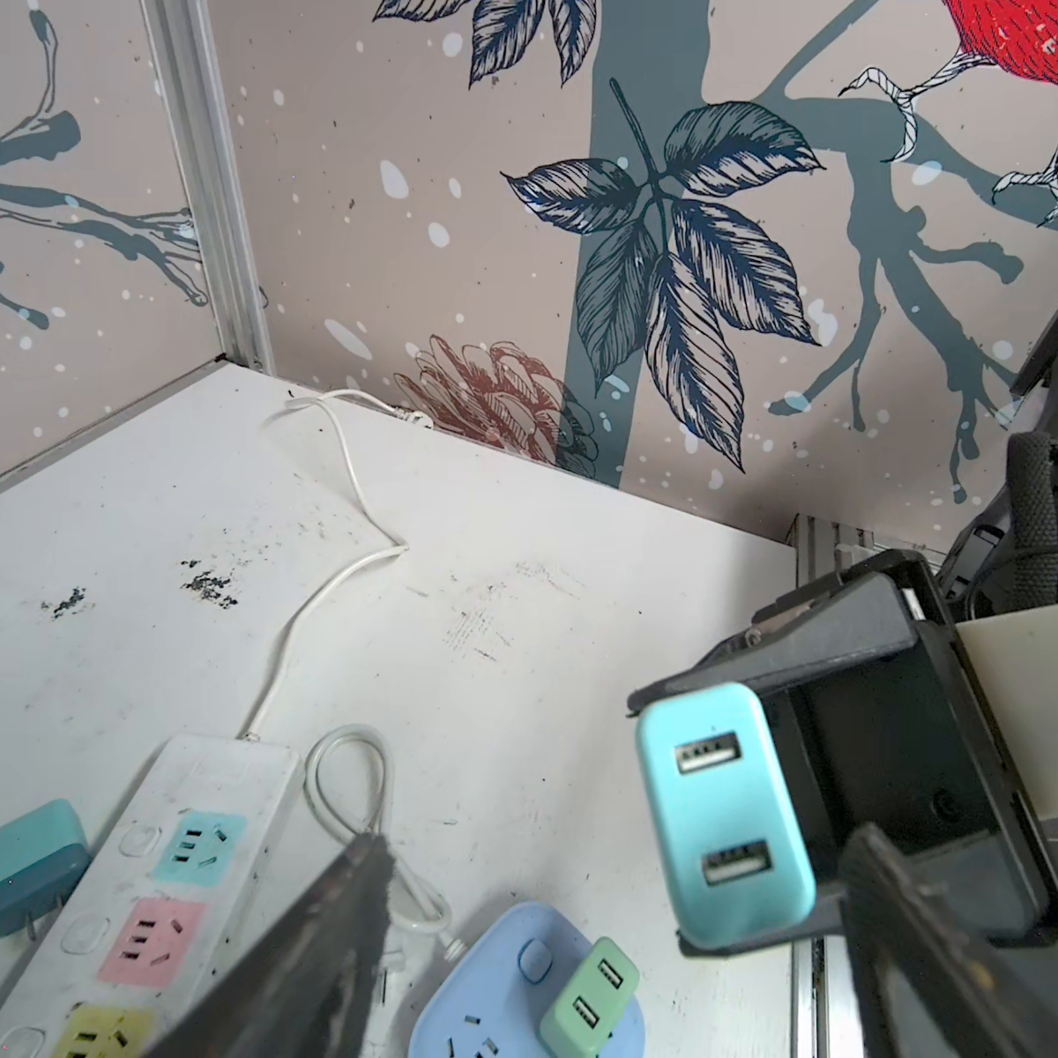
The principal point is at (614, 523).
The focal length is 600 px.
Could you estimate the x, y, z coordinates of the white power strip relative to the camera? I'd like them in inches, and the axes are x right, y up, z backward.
(-9.2, -7.8, -11.4)
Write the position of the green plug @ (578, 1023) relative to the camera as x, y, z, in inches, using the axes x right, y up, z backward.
(-0.6, -8.3, -10.4)
